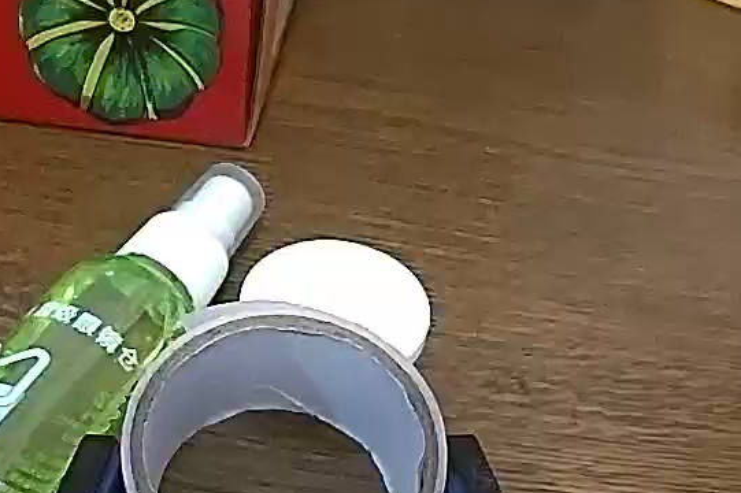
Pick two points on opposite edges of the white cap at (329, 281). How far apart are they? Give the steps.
Actual size ~ 3.9 cm
Opposite edges: (263, 258), (431, 317)
Size in pixels = sqrt((431 - 263)**2 + (317 - 258)**2) = 178 px
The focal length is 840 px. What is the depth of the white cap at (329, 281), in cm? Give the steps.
Depth = focal length * actual size / size in pixels = 840 * 3.9 / 178 = 18.4 cm
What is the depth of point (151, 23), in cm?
21.8
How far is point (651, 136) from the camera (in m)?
0.270
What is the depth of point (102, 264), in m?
0.166
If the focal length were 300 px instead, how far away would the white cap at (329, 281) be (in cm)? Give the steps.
Depth = focal length * actual size / size in pixels = 300 * 3.9 / 178 = 6.6 cm
